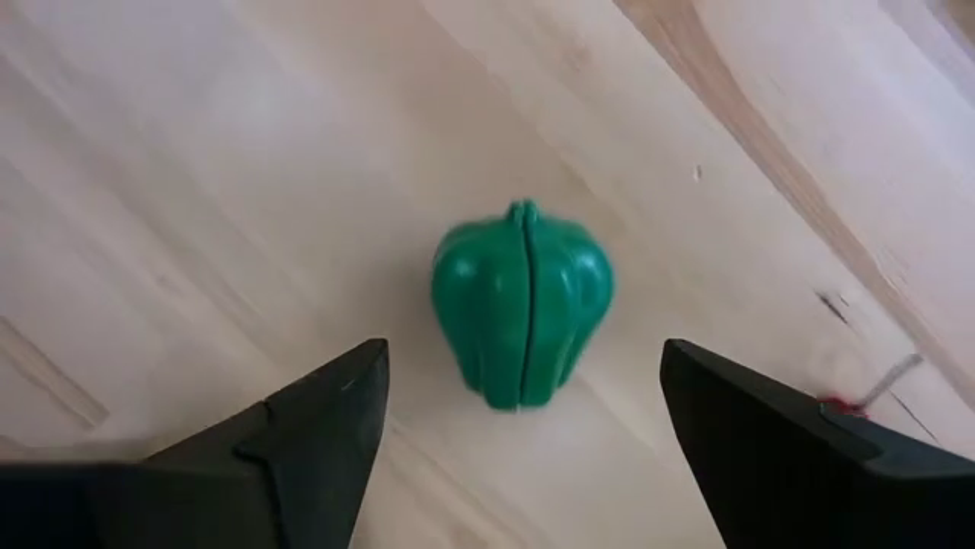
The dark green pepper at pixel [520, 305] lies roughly 1.7 centimeters from the fingertips.
